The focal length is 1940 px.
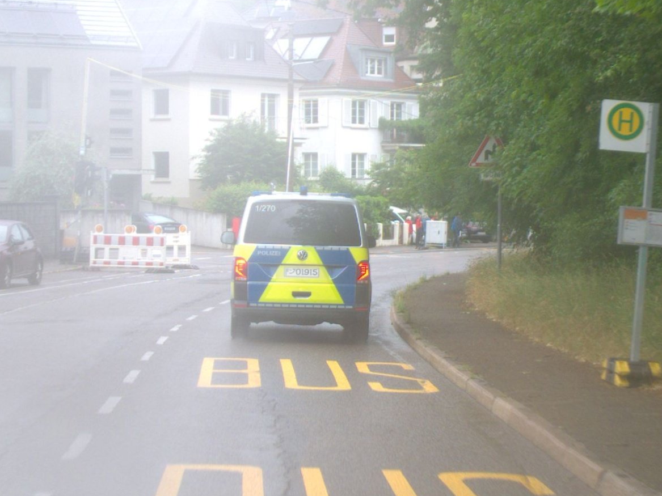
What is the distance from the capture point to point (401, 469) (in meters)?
12.6

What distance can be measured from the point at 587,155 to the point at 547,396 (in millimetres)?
10166

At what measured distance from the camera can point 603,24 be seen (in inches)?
731

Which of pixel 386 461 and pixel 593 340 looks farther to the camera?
pixel 593 340

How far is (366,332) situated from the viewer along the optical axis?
81.0 feet

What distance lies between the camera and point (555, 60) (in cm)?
2568

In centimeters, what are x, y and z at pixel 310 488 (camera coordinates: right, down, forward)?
(-12, 141, 1145)

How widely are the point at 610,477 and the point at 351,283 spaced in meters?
13.2

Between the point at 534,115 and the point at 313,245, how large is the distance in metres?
9.12

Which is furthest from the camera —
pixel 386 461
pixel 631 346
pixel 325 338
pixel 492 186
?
pixel 492 186

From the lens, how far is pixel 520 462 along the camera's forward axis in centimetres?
1294

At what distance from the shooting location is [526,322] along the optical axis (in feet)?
91.5

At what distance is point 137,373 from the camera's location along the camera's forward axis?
19.6m

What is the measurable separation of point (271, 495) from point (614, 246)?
64.1 feet

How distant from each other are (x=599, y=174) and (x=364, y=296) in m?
3.58

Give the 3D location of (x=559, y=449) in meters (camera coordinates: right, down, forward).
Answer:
(1.58, 1.39, 13.55)

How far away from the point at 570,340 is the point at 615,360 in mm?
2917

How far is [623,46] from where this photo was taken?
2103cm

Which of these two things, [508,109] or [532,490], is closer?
[532,490]

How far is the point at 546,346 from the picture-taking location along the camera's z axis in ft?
74.9

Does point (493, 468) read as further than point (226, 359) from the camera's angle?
No

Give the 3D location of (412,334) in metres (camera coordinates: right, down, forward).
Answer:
(1.14, 1.20, 27.18)

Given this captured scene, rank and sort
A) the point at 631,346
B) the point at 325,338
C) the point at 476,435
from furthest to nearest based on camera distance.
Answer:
the point at 325,338
the point at 631,346
the point at 476,435
